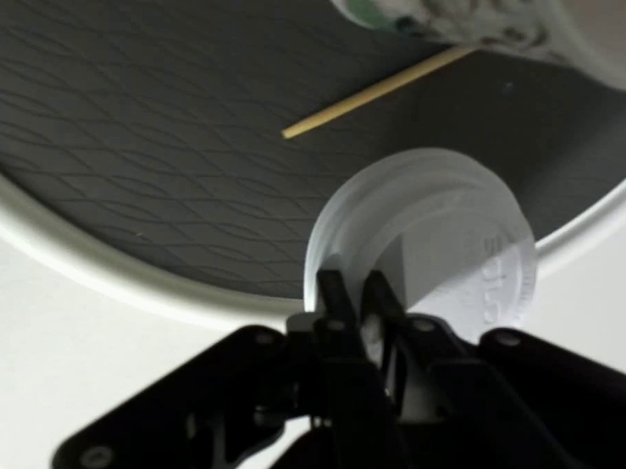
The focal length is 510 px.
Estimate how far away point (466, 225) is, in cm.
16.5
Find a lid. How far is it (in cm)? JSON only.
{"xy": [447, 208], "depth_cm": 16.2}
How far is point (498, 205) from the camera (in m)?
0.17
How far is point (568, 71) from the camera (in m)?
0.23
